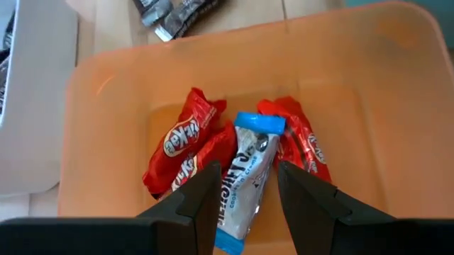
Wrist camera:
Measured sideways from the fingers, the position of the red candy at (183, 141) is 40 mm left.
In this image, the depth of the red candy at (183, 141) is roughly 148 mm.
